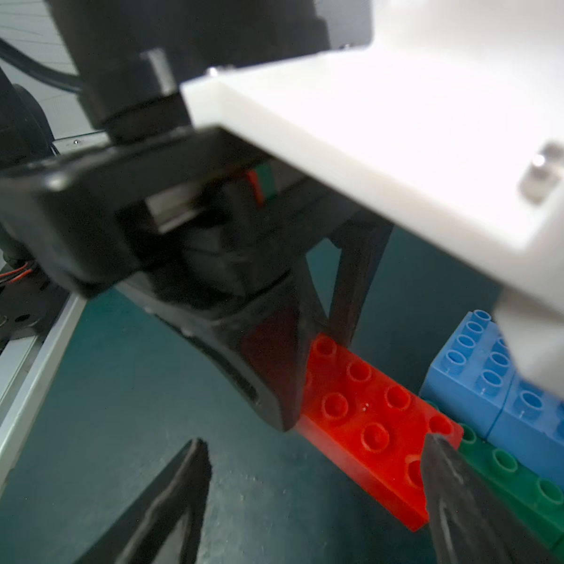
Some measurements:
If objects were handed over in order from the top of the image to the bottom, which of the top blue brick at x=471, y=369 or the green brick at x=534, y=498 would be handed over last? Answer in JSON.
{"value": "the green brick"}

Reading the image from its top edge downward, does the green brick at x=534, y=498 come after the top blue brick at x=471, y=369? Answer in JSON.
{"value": "yes"}

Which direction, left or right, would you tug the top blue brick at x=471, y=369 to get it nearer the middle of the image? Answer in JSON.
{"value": "left"}

